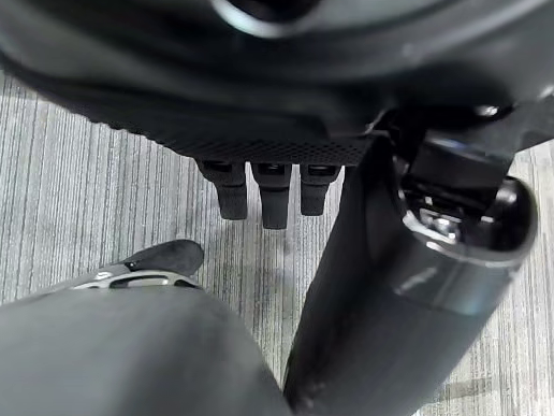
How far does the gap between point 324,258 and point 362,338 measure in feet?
0.072

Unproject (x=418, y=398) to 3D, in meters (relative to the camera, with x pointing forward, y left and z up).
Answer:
(0.079, -0.036, -0.049)

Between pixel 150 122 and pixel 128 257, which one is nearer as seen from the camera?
pixel 150 122

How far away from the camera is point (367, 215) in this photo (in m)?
0.067

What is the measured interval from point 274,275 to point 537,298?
71.0cm

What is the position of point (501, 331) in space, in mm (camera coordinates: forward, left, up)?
(734, -546, -300)

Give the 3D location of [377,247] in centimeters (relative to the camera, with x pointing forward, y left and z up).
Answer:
(6.5, -2.1, -0.8)

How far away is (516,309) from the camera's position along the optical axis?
0.757 m

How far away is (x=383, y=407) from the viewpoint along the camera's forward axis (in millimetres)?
82

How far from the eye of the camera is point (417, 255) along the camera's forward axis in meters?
0.060

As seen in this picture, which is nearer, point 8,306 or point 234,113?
point 234,113

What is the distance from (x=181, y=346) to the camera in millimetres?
129

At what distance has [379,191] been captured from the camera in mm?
66

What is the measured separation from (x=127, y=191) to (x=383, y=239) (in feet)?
1.951

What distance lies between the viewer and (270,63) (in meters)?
0.053

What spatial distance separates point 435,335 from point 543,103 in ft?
0.165

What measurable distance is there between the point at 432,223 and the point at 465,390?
84.4cm

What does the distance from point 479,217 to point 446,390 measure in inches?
31.48

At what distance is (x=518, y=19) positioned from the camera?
0.041 meters

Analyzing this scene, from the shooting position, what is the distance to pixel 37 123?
57.7cm

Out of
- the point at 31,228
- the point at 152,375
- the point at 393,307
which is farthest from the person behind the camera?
the point at 31,228

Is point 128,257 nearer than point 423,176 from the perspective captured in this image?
No

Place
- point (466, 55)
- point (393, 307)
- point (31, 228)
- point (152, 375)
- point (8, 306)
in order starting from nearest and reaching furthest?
point (466, 55) → point (393, 307) → point (152, 375) → point (8, 306) → point (31, 228)
